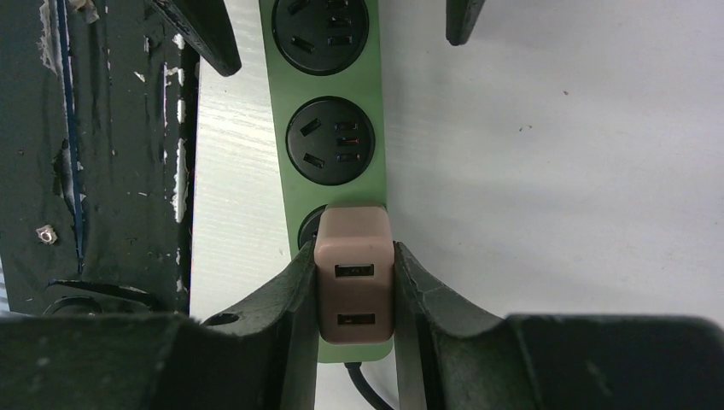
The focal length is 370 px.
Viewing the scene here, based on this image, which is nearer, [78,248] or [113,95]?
[113,95]

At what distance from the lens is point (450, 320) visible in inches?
2.85

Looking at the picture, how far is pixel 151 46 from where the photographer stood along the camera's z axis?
178 millimetres

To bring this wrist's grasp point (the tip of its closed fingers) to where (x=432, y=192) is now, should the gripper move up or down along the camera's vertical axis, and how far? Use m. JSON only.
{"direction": "up", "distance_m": 0.024}

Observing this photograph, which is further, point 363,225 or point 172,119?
point 172,119

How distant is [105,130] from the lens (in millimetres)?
193

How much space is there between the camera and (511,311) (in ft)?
0.667

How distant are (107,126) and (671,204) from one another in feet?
0.942

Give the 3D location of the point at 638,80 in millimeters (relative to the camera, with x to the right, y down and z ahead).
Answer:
(123, -56, 162)

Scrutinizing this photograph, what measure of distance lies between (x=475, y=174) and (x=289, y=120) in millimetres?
93

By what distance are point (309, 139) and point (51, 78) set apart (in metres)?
0.145

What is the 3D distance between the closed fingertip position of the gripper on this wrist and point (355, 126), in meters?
0.049

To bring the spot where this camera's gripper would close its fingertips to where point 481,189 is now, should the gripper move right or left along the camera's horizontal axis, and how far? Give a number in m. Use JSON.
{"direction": "right", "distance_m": 0.062}

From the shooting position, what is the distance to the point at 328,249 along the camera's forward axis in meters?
0.116

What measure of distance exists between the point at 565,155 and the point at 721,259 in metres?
0.097

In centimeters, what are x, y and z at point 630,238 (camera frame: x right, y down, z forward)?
(13.6, 1.6, 18.4)

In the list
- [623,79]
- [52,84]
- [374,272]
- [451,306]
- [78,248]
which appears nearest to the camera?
[451,306]

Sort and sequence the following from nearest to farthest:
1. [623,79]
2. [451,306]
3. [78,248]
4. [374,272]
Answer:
[451,306] < [374,272] < [623,79] < [78,248]

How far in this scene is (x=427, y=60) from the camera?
16.8 cm

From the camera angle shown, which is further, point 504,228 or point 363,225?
point 504,228

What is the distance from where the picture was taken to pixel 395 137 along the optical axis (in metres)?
0.180

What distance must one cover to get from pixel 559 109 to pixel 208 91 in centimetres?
16.9

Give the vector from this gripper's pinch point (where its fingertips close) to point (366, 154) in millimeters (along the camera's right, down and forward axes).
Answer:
(4, -38, 3)

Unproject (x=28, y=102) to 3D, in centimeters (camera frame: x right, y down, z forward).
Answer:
(-17.2, -5.4, 19.0)

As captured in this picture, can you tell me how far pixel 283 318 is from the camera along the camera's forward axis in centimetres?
7.5

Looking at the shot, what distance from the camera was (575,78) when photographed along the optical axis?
0.164 meters

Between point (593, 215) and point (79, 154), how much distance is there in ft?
0.889
